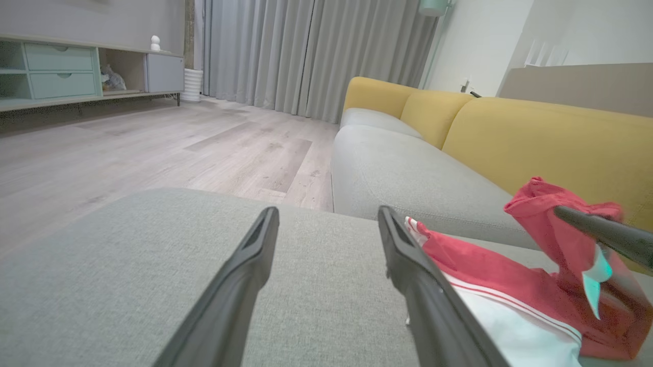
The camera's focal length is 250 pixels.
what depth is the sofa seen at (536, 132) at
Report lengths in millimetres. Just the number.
862
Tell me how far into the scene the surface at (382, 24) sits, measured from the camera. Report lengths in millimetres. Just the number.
3129
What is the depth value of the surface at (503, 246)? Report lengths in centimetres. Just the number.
43.6
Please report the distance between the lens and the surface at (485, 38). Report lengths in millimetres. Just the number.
1898
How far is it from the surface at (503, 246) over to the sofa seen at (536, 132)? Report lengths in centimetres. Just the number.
68.4
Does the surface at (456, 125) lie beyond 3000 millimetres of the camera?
No.
